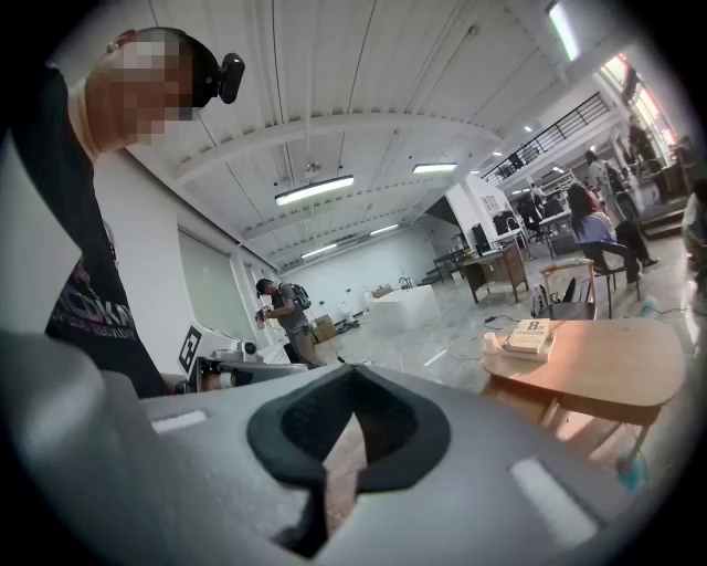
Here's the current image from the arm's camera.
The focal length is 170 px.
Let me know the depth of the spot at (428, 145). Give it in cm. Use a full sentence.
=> The range from the camera to the spot at (428, 145) is 238.5 centimetres.
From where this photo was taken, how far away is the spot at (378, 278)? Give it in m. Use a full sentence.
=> The spot at (378, 278) is at a depth of 5.092 metres.
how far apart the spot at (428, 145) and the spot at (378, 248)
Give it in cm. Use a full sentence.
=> In the real scene, the spot at (428, 145) and the spot at (378, 248) are separated by 317.1 centimetres, point to point.
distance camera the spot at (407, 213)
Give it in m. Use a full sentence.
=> From the lens, the spot at (407, 213) is about 5.097 metres away.
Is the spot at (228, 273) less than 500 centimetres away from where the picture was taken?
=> Yes
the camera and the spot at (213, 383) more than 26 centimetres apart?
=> No
